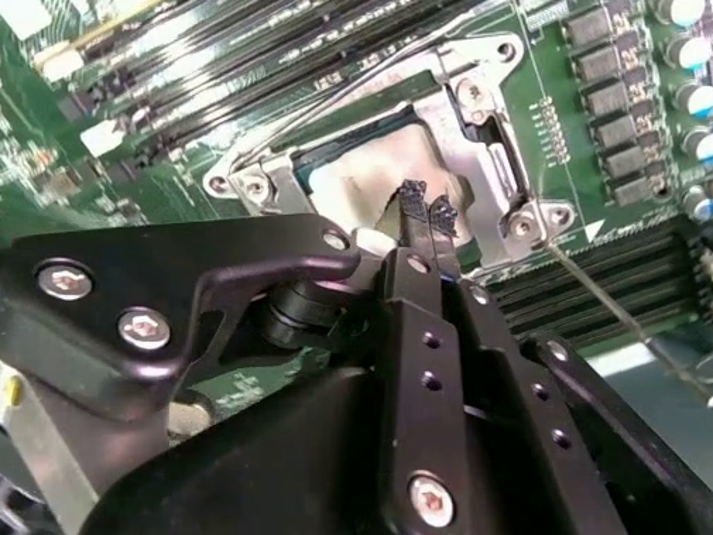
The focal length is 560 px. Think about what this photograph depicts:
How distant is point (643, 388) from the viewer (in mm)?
194

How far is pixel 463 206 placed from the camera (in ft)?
0.555

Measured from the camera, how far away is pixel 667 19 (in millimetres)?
143

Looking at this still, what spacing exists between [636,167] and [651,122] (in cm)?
1.4

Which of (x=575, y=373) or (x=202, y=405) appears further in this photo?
(x=202, y=405)

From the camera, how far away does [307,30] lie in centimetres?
15.0

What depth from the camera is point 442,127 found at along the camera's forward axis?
0.155 m

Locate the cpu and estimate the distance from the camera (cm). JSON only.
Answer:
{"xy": [352, 189], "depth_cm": 16.8}

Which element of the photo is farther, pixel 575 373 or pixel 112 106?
pixel 112 106

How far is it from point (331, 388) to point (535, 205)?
11.5 centimetres

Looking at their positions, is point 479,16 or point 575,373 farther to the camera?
point 479,16

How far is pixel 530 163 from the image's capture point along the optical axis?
16.9 cm

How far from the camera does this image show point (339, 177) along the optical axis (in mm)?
166

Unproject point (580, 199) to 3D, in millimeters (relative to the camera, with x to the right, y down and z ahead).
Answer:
(71, -22, 175)

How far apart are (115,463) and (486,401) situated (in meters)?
0.060

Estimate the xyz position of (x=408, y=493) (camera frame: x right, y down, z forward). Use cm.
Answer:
(0.6, 2.5, 6.1)

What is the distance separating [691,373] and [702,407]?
1.4 centimetres

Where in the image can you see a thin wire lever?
(628, 323)

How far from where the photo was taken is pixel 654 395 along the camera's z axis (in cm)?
18.9
